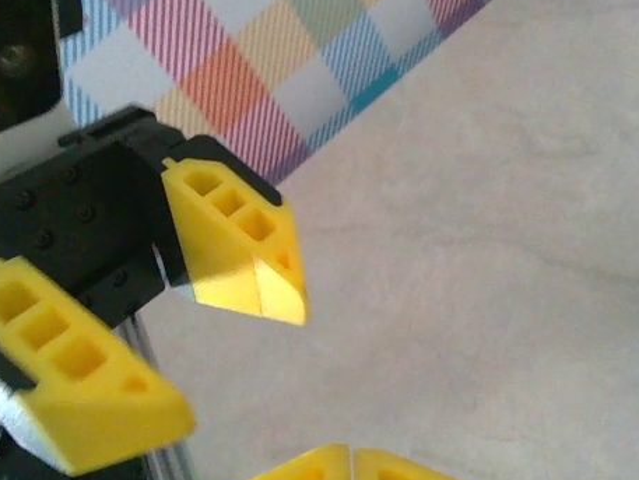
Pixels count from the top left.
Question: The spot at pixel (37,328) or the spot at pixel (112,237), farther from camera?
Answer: spot at pixel (112,237)

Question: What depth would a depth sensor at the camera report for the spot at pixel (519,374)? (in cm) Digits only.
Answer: 39.4

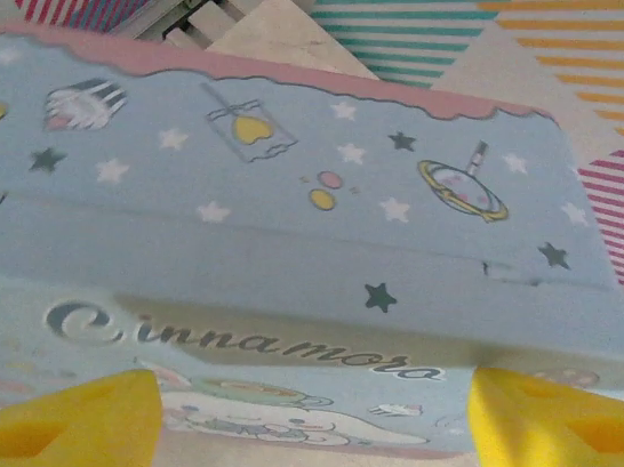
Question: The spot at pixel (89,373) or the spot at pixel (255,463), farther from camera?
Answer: spot at pixel (255,463)

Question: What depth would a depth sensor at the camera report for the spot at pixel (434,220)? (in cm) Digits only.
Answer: 9.0

